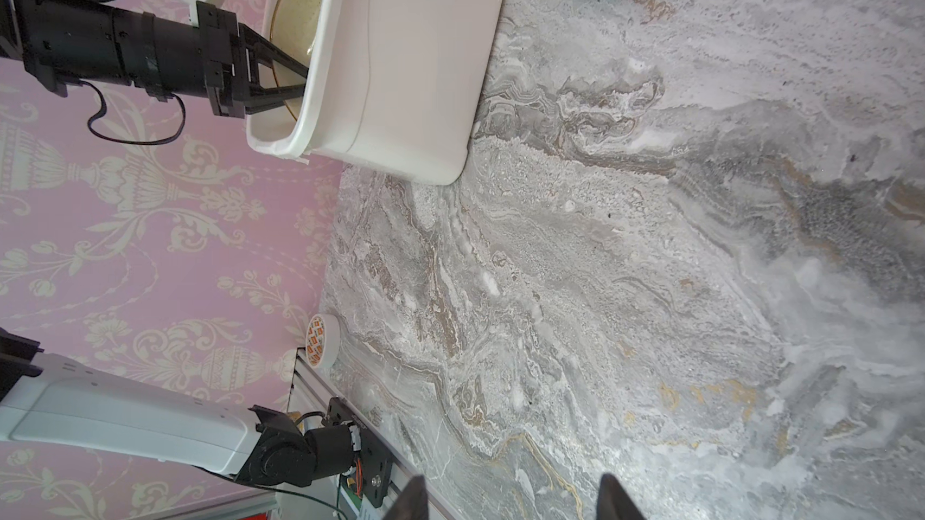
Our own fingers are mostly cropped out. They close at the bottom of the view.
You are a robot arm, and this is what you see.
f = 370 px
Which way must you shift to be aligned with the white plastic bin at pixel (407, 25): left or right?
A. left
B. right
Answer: A
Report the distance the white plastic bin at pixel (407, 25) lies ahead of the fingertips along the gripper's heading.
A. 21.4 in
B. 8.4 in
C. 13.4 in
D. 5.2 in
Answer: C
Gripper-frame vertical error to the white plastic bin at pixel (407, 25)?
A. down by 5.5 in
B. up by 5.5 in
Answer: B
